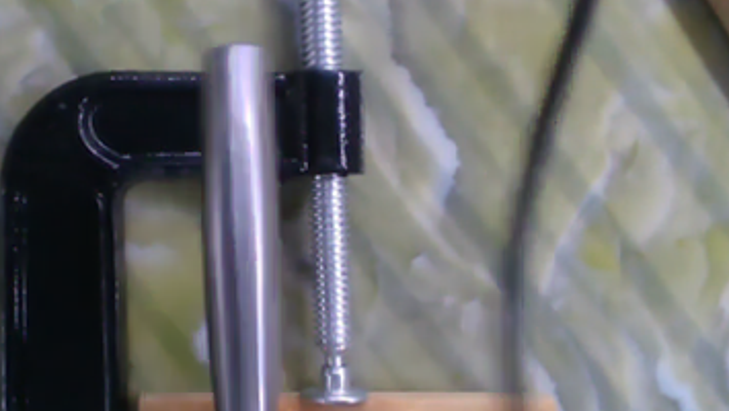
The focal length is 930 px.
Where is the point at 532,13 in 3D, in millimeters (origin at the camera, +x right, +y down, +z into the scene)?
(64, -73, 368)

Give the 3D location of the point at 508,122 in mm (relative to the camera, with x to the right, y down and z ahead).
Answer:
(55, -32, 367)

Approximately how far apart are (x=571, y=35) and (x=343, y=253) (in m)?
0.12

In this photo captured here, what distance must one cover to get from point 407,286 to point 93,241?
0.12 metres

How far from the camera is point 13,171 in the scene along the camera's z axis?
327mm

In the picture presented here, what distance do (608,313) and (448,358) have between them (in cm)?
6.5

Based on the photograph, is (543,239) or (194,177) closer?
(194,177)

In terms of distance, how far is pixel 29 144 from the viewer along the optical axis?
327 mm

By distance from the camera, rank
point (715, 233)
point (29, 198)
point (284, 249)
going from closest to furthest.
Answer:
point (29, 198)
point (284, 249)
point (715, 233)

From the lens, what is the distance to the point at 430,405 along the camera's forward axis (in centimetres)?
35.1

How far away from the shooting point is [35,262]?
1.079 feet

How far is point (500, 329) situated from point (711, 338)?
0.273 ft

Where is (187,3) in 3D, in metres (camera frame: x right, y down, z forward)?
(-0.067, -0.076, 0.349)

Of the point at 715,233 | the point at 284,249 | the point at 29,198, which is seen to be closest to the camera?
the point at 29,198

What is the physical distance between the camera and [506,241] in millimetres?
368

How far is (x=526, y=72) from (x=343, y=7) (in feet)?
0.24

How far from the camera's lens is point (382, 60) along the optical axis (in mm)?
360

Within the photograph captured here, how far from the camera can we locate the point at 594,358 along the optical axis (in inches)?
14.69

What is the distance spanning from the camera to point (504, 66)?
0.37 meters

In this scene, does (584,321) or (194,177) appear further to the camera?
(584,321)

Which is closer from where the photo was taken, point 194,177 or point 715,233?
point 194,177

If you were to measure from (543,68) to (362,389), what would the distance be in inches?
5.57

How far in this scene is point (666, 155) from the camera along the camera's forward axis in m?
0.38
